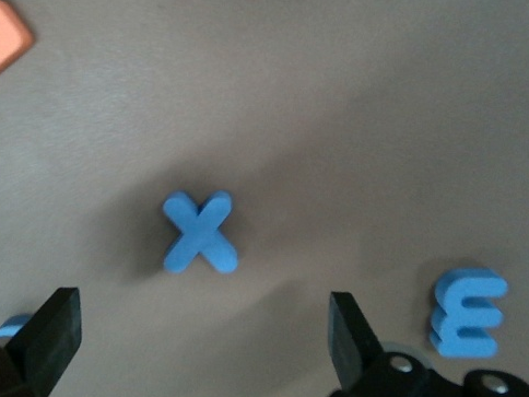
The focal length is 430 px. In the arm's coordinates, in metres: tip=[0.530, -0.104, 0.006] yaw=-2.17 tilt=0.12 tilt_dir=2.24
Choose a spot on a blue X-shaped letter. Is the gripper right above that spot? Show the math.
Blue X-shaped letter: pixel (198, 223)
Where the gripper would land: (208, 291)
Offset right in the image ≈ -0.002 m
Offset up in the image ≈ 0.034 m
Image right, in the arm's axes = (cos(yaw), sin(yaw)) = (cos(-2.17), sin(-2.17)) = (-0.564, -0.826)
Image up, in the arm's axes = (-sin(yaw), cos(yaw)) = (0.826, -0.564)
Move = offset right × image right + offset up × image up = -0.002 × (-0.564, -0.826) + 0.034 × (0.826, -0.564) = (0.029, -0.018) m
Goal = tip + move = (0.530, -0.104) + (0.029, -0.018) = (0.559, -0.122) m
Length of the move = √(0.029² + (-0.018)²) = 0.034 m
Lined up (within 0.02 m)? 0.034 ≥ 0.02, so no
